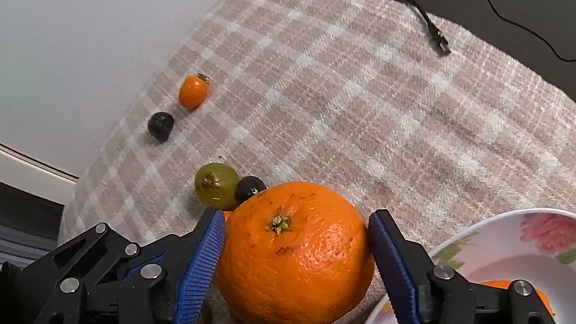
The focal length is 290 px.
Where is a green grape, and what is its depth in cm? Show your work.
Position in the image: (216, 181)
Edge pixels: (194, 183), (236, 188)
Size in the image = sqrt((236 - 194)^2 + (188 - 183)^2) = 42 px
Actual size: about 2.9 cm
Depth = focal length * actual size / size in the image = 290 * 2.9 / 42 = 20.0 cm
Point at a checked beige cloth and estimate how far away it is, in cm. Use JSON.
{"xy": [332, 87], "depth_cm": 21.0}
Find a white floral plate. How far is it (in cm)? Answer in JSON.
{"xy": [495, 250], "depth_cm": 11.4}
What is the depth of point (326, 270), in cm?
9.9
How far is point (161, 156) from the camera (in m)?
0.24
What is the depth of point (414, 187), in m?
0.17
